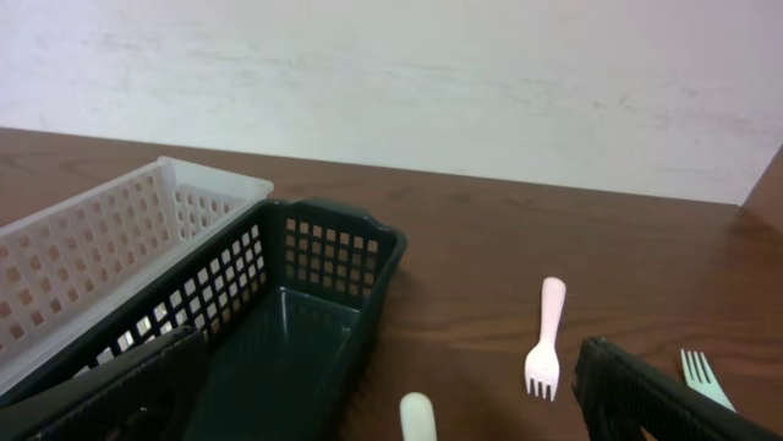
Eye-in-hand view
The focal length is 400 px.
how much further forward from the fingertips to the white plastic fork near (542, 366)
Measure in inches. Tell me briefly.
Still 6.3 inches.
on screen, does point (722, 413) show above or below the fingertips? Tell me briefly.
Point (722, 413) appears below the fingertips in the photo.
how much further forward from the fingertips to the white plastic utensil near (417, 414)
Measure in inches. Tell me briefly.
Still 4.6 inches.
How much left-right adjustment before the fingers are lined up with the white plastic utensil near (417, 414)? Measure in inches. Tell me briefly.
About 0.8 inches to the right.
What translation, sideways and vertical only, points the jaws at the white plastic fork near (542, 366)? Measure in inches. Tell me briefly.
Correction is 4.7 inches to the right and 6.3 inches down.
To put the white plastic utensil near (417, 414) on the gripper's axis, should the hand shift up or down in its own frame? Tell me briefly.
It's down.
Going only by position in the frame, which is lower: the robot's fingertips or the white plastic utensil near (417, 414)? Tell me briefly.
In the frame, the white plastic utensil near (417, 414) appears lower than the robot's fingertips.
